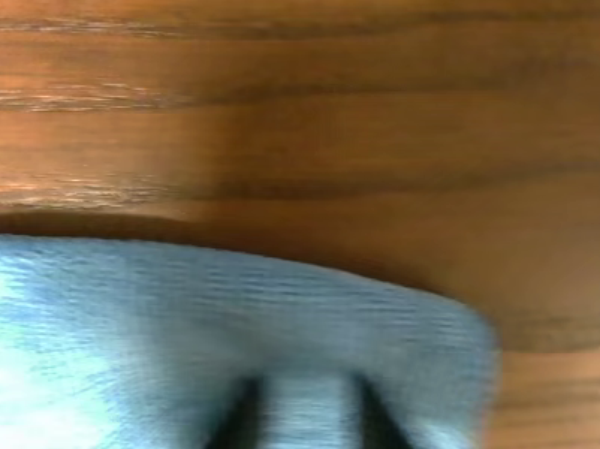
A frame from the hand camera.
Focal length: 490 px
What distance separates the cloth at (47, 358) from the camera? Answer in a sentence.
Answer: The range from the camera to the cloth is 8.7 cm.
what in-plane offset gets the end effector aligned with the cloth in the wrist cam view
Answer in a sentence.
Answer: The sideways and vertical offset from the gripper's axis to the cloth is 4.7 cm to the left and 1.5 cm up.
